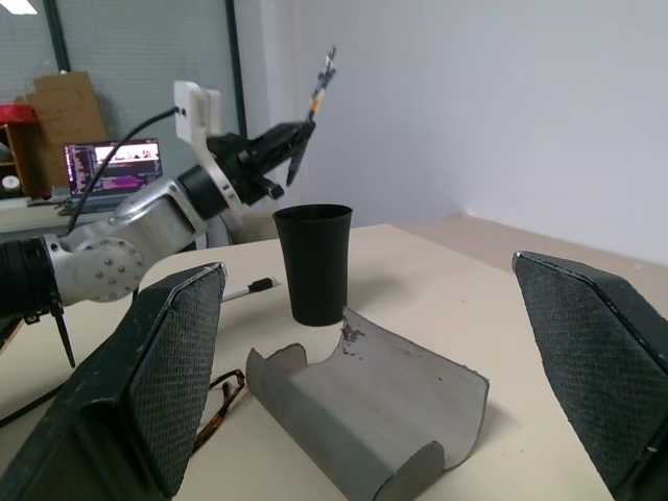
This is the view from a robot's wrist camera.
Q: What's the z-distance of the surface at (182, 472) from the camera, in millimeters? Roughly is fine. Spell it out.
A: Seventy millimetres
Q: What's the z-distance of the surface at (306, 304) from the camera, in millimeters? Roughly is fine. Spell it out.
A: Four hundred twenty-nine millimetres
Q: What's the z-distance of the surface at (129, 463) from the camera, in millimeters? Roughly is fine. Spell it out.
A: Sixty millimetres
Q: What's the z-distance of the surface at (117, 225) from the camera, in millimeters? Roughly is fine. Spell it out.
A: Three hundred thirty-four millimetres
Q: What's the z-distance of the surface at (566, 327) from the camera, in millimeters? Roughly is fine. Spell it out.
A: Eighty-one millimetres
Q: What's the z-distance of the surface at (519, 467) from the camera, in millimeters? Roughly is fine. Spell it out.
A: Two hundred forty-seven millimetres
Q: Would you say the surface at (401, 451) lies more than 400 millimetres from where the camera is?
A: Nope
